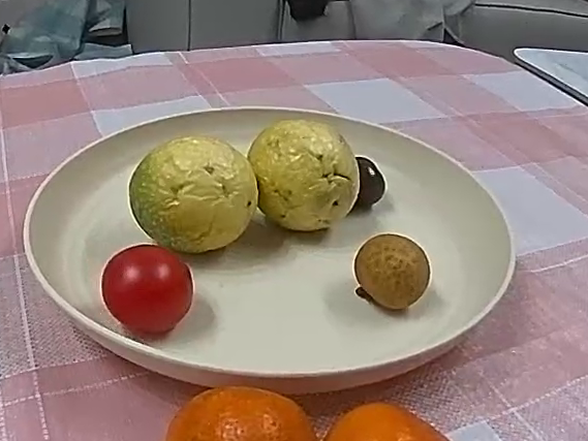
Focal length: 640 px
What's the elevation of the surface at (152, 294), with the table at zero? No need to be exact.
Relative to the table, the height of the surface at (152, 294) is 23mm.
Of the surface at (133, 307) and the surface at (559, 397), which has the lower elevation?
The one that's lower is the surface at (559, 397).
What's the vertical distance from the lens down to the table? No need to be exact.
The lens's height over the table is 154mm.
